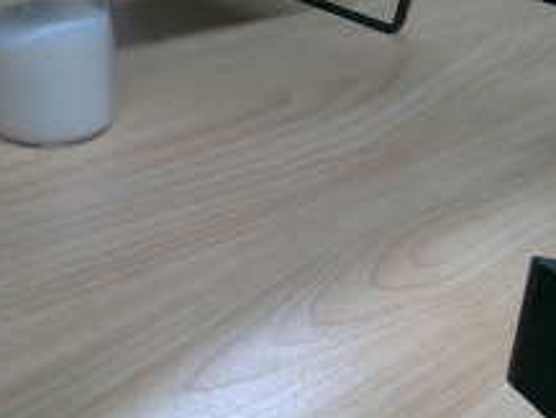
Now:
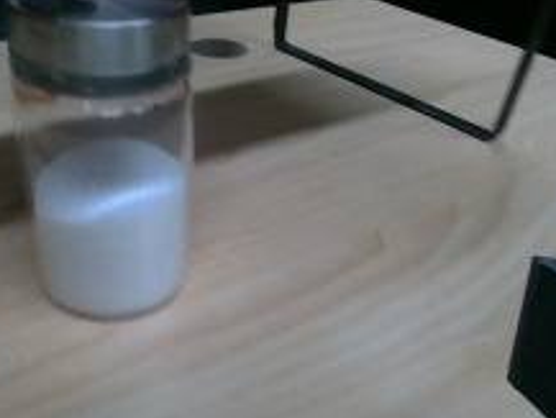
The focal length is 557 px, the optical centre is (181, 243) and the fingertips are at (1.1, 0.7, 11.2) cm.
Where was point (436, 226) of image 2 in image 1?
[335, 89]
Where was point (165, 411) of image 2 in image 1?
[93, 201]
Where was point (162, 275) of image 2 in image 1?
[91, 104]
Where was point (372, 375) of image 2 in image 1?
[268, 178]
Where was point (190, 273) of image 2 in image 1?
[118, 118]
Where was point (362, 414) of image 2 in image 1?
[256, 200]
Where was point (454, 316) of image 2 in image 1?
[340, 144]
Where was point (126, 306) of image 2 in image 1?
[60, 133]
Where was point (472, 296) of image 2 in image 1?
[358, 131]
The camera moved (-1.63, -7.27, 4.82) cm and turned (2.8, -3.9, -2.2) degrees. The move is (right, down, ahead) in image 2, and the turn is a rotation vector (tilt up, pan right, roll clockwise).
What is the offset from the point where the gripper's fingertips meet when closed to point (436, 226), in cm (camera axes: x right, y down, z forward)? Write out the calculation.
Same point in image 1: (335, 89)
Lens distortion: small
Corrected for the turn = (335, 89) rotated by (-2.8, 3.9, 2.2) degrees = (380, 122)
Parallax in y = 122 - 226 = -104 px
Pixels from centre = 122 - 243 = -121 px
Depth = (focal length · move down - pixels from centre · move ahead) / parallax = (557 · (-7.27) - (-121) · 4.82) / (-104) = (-4049.39 - (-583.22)) / (-104) = -3466.17 / (-104) = 33.3 cm
Right of the camera = (x - centre x) · depth / focal length = (436 - 181) · 33.3 / 557 = 15.2 cm
Down from the camera = (y - centre y) · depth / focal length = (226 - 243) · 33.3 / 557 = -1.0 cm
From the fingertips = (right, down, depth) - fingertips = (15.2, -1.0, 33.3) - (1.1, 0.7, 11.2) = (14.1, -1.7, 22.1) cm
If I closed now, would that point be between the fingertips? no
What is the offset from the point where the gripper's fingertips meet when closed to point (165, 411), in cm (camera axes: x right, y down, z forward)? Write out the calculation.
Same point in image 1: (93, 201)
Lens distortion: small
Corrected for the turn = (93, 201) rotated by (-2.8, 3.9, 2.2) degrees = (133, 226)
Parallax in y = 226 - 411 = -185 px
Pixels from centre = 226 - 243 = -17 px
Depth = (focal length · move down - pixels from centre · move ahead) / parallax = (557 · (-7.27) - (-17) · 4.82) / (-185) = (-4049.39 - (-81.94)) / (-185) = -3967.45 / (-185) = 21.4 cm
Right of the camera = (x - centre x) · depth / focal length = (165 - 181) · 21.4 / 557 = -0.6 cm
Down from the camera = (y - centre y) · depth / focal length = (411 - 243) · 21.4 / 557 = 6.5 cm
From the fingertips = (right, down, depth) - fingertips = (-0.6, 6.5, 21.4) - (1.1, 0.7, 11.2) = (-1.7, 5.8, 10.2) cm
If I closed now, would that point be between the fingertips? no
